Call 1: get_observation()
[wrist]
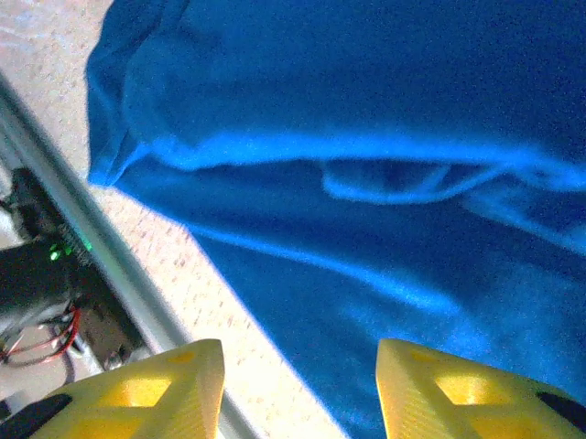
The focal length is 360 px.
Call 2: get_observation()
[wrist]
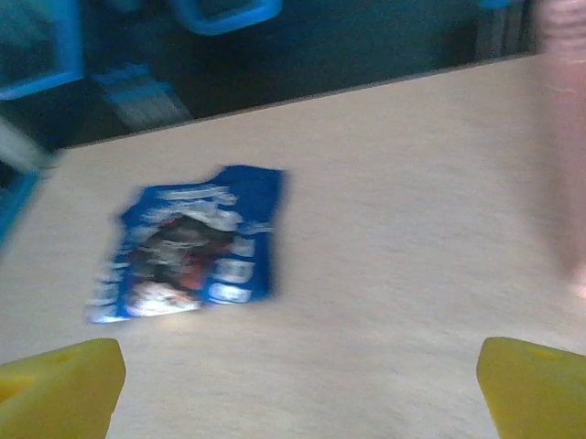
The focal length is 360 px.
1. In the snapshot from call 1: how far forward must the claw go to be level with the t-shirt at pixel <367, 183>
37 mm.
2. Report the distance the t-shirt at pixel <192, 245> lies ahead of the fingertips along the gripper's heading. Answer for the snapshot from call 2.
About 304 mm along the axis.
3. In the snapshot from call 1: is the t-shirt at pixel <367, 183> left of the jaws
nope
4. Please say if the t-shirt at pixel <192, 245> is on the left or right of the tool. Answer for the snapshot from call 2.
The answer is left.
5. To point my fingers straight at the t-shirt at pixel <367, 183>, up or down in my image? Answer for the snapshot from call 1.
Looks like up.
